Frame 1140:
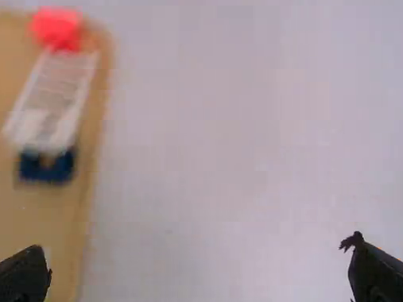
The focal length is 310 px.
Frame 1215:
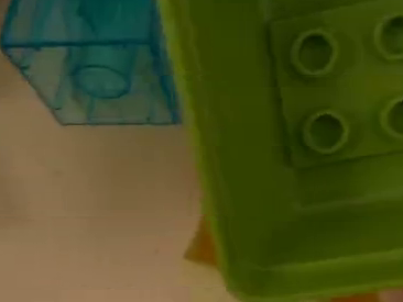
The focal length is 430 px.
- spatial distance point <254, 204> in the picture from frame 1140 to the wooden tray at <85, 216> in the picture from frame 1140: 5.5 inches.
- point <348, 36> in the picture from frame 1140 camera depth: 12.8 inches.
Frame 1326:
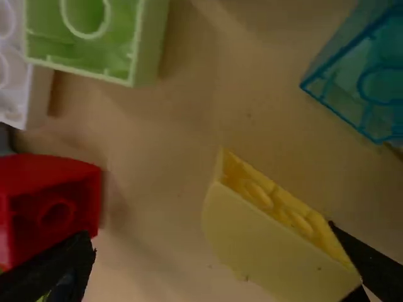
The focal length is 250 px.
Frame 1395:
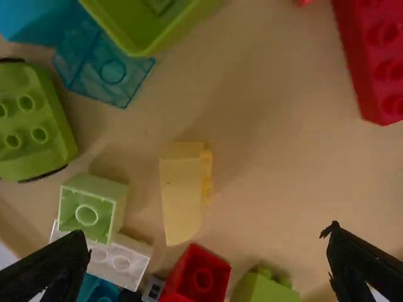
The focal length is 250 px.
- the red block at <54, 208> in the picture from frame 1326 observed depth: 3.5 inches.
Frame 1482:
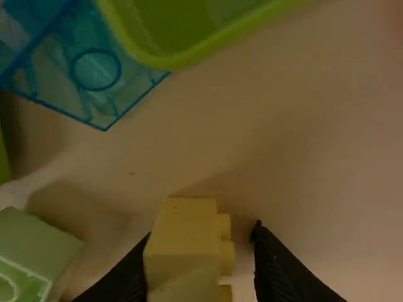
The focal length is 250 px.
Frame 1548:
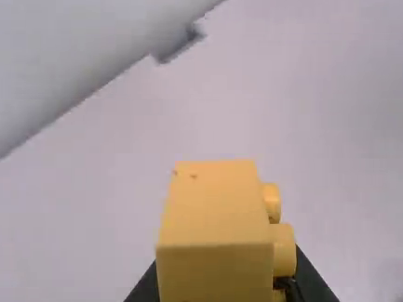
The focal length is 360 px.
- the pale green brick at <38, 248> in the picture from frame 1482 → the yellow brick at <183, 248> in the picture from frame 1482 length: 2.2 inches.
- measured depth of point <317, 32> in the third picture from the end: 4.8 inches.
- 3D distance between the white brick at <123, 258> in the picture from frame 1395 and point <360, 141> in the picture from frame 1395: 6.3 inches.
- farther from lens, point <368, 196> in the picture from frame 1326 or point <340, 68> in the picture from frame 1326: Point <368, 196> in the picture from frame 1326.
